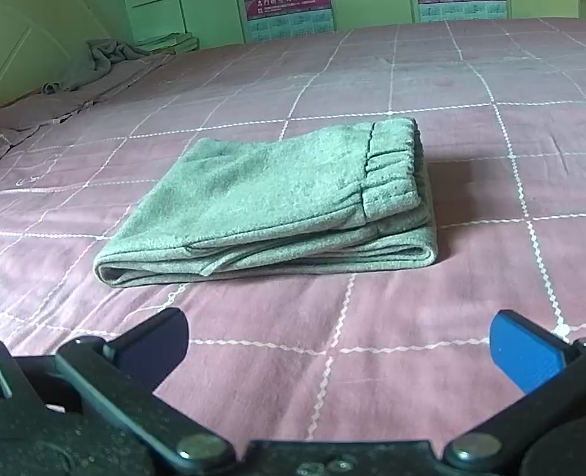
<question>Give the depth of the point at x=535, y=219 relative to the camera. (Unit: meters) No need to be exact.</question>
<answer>0.37 m</answer>
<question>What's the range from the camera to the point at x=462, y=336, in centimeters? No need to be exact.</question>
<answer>28 cm</answer>
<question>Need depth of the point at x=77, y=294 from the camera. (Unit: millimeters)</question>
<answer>404 mm</answer>
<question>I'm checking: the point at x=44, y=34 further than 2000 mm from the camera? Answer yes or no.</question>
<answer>No</answer>
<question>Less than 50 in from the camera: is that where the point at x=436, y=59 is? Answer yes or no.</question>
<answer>Yes</answer>
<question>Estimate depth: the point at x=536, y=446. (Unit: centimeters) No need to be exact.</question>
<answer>5 cm</answer>
